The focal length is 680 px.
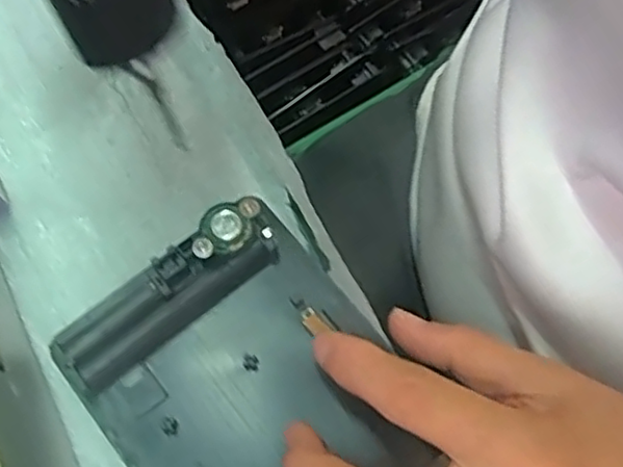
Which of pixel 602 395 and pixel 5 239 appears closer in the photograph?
pixel 602 395

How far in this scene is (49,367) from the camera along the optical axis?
274mm

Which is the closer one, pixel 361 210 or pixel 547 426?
pixel 547 426

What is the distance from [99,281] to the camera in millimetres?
285

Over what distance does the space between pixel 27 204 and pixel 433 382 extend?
192 millimetres

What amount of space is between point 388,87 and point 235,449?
0.405 m

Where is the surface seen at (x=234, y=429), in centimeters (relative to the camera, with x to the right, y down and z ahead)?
(-3.1, 7.8, 26.5)

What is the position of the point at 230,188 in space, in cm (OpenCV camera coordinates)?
(-3.6, -2.0, 30.5)

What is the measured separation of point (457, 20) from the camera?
0.637 m

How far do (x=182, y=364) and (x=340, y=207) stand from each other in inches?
8.56

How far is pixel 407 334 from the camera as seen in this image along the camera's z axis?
10.57 inches

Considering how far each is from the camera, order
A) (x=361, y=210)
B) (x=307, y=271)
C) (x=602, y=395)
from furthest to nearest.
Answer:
(x=361, y=210)
(x=307, y=271)
(x=602, y=395)

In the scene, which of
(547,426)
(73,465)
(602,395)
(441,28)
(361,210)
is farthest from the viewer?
(441,28)

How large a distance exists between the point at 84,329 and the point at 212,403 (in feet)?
0.200

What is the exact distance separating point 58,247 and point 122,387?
0.068 m

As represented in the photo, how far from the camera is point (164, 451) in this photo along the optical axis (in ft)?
0.849

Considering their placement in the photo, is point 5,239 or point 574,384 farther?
point 5,239

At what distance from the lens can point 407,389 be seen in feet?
0.709

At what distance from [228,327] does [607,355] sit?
0.160 meters

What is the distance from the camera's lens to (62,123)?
0.313m

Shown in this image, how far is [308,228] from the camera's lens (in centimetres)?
29.8

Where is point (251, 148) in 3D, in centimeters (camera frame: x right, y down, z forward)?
(-2.7, -3.8, 30.9)

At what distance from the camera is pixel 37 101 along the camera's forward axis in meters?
0.315
